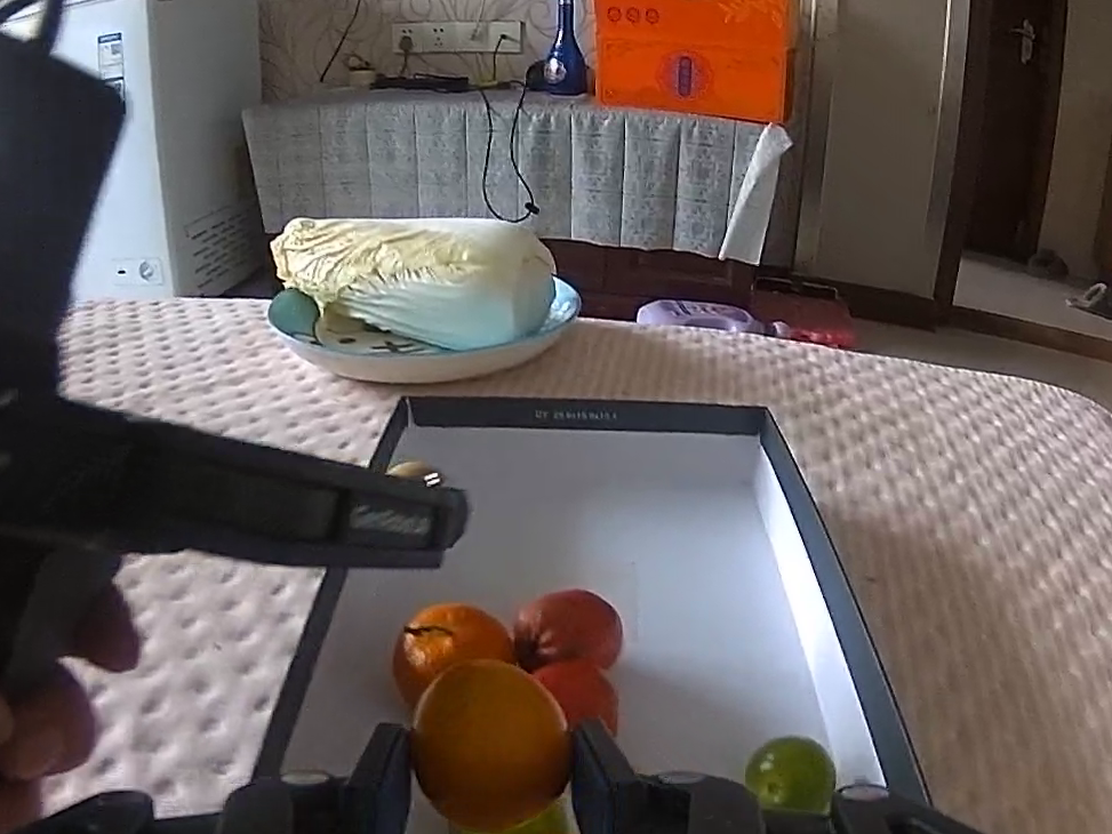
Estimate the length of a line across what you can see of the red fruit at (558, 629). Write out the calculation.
Actual span ≈ 3.5 cm
Opposite edges: (515, 631), (622, 627)
Apparent span = √((622 - 515)² + (631 - 627)²) = 107 px
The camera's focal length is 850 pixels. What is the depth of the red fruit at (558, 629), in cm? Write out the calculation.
Depth = focal length · actual span / apparent span = 850 · 3.5 / 107 = 27.8 cm
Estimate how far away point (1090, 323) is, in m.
2.172
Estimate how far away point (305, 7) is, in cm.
196.2
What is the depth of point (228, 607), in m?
0.330
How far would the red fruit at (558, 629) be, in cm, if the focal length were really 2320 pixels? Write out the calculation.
Depth = focal length · actual span / apparent span = 2320 · 3.5 / 107 = 75.9 cm
